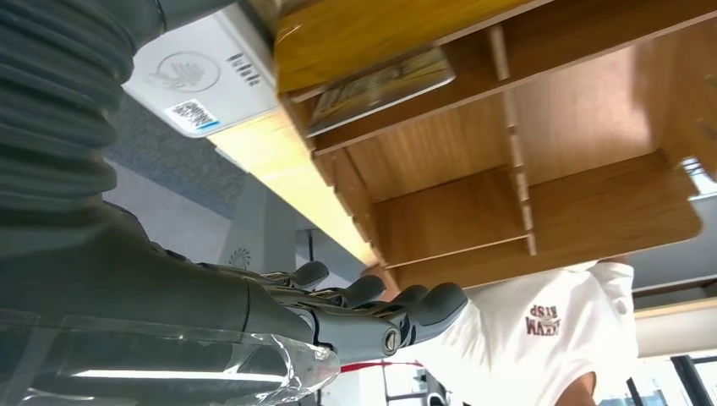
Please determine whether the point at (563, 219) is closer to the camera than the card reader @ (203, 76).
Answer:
no
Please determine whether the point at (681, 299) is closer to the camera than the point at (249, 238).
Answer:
no
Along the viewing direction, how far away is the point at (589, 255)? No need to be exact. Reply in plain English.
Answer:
The camera is 24 cm from the point at (589, 255).
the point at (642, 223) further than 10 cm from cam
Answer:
yes
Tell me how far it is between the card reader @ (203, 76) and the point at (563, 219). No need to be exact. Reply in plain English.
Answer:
~26 cm
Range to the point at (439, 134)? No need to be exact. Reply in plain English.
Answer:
25 cm or so.
